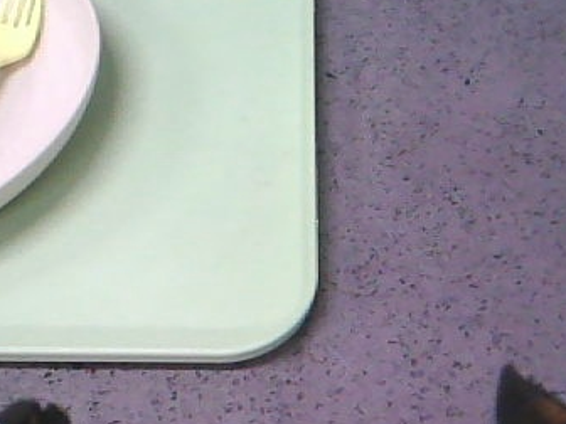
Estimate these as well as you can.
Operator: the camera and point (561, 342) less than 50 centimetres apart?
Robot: yes
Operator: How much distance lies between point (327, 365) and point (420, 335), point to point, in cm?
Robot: 3.6 centimetres
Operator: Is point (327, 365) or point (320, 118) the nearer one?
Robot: point (327, 365)
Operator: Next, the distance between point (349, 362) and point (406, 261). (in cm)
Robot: 5.0 centimetres
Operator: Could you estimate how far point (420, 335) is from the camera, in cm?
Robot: 30.1 centimetres
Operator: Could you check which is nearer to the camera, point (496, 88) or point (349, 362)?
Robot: point (349, 362)
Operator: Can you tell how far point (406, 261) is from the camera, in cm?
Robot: 32.2 centimetres
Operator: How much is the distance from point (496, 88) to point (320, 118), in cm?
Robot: 8.2 centimetres
